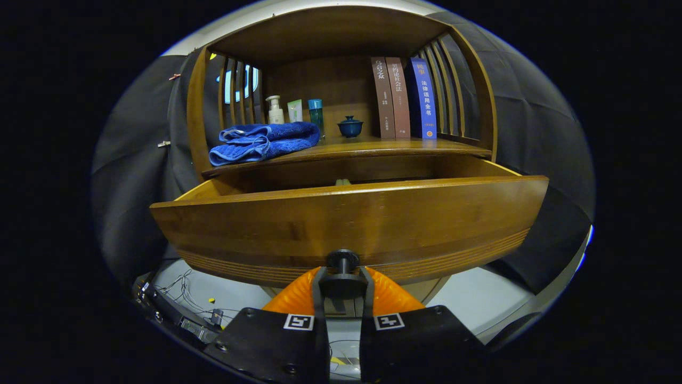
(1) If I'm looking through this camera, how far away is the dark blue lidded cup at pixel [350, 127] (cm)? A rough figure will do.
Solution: 41 centimeters
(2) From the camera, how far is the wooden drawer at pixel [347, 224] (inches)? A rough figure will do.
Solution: 5 inches
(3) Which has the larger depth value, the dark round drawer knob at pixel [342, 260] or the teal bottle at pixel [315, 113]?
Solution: the teal bottle
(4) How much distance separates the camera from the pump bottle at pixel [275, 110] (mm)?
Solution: 402 millimeters
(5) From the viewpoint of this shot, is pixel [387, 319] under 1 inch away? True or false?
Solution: false
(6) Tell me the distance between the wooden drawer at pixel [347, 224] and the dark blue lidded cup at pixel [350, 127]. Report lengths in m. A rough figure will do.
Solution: 0.36 meters
